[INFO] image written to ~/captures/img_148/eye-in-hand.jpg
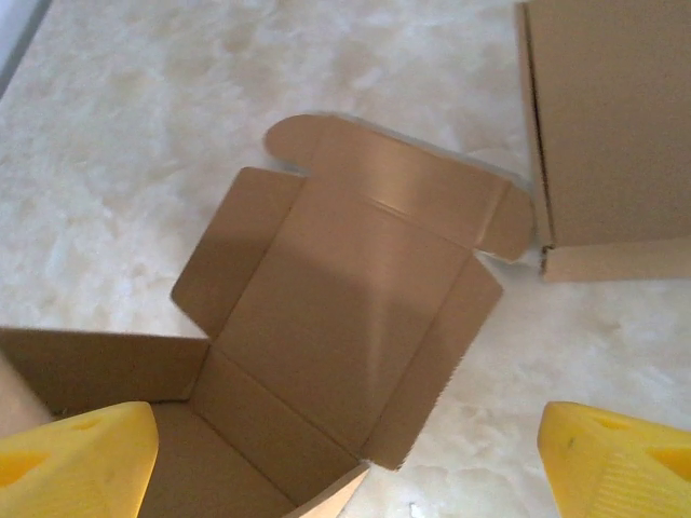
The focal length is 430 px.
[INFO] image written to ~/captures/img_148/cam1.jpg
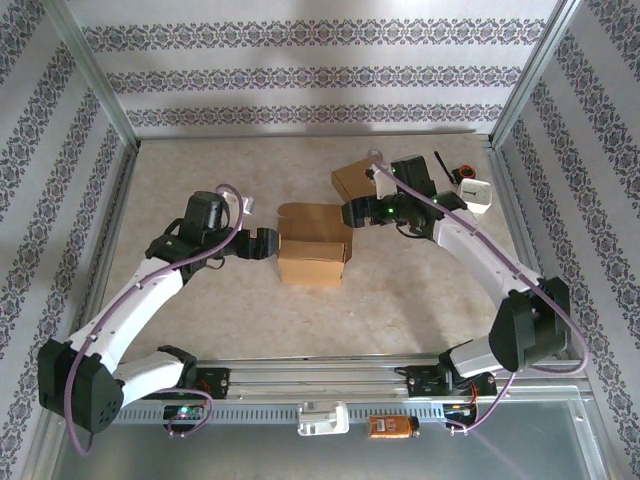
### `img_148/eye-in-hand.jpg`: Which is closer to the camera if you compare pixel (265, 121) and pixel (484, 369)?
Pretty sure it's pixel (484, 369).

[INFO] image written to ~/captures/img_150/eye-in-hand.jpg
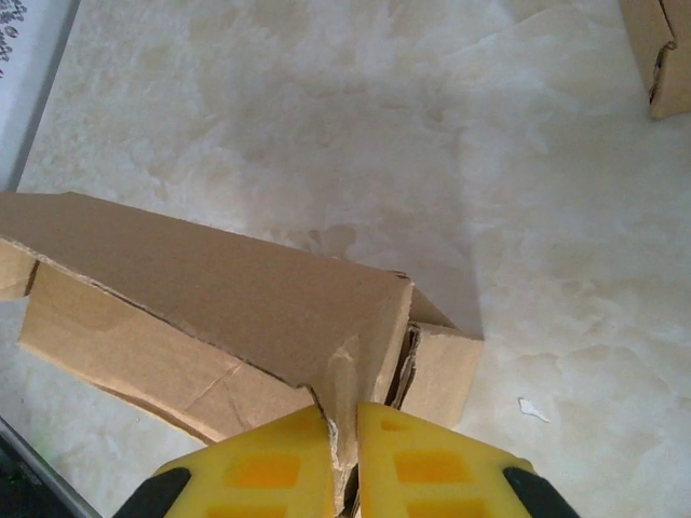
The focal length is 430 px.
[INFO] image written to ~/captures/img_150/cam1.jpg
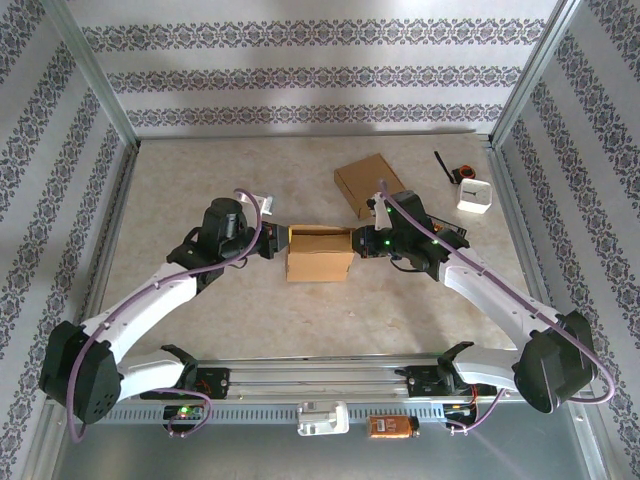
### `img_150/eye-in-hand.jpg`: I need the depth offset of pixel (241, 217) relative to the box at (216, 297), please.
The gap is 264mm.

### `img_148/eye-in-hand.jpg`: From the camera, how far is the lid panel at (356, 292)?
Looks like 298mm.

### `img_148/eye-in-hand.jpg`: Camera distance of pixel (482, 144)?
It's 289mm away.

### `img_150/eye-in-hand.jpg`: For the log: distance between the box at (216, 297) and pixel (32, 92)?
approx 718mm

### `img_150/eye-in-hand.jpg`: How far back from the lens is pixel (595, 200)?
225mm, roughly.

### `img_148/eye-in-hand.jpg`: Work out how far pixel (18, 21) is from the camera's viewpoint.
Its depth is about 580mm.

